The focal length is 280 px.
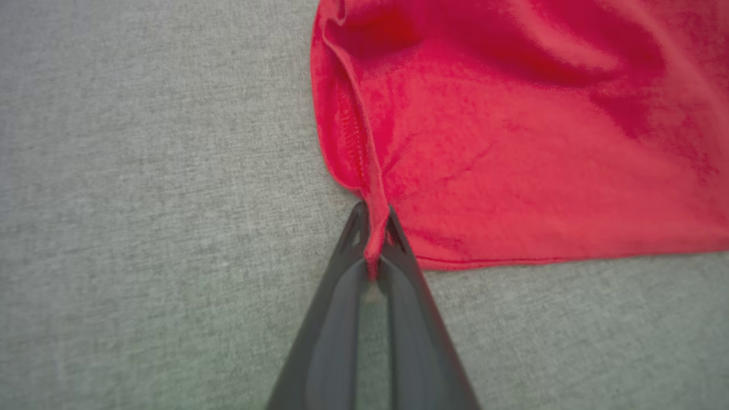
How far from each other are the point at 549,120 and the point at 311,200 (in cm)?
10.7

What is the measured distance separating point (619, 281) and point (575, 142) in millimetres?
57

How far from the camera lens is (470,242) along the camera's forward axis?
9.9 cm

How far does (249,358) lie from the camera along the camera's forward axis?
3.17 inches

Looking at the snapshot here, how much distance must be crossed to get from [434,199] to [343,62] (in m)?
0.07

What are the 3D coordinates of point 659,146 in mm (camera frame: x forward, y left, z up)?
(117, -131, 22)

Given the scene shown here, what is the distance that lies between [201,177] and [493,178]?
0.11 metres

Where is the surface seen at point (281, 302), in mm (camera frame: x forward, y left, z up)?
(86, 26, -33)

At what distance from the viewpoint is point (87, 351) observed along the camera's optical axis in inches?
3.02

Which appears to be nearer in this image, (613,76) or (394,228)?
(394,228)

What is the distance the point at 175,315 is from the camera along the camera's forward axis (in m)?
0.08

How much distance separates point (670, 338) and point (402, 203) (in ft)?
0.36

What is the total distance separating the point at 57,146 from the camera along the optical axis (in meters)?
0.10

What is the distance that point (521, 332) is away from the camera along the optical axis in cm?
9.0

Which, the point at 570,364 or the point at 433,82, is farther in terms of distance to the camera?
the point at 433,82

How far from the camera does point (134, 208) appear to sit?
92 millimetres

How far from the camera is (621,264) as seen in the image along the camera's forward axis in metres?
0.10

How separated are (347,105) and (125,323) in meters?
0.10

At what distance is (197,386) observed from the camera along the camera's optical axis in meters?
0.08

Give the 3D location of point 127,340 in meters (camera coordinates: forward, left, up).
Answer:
(0.079, 0.070, -0.043)

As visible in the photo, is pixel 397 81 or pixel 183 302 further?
pixel 397 81
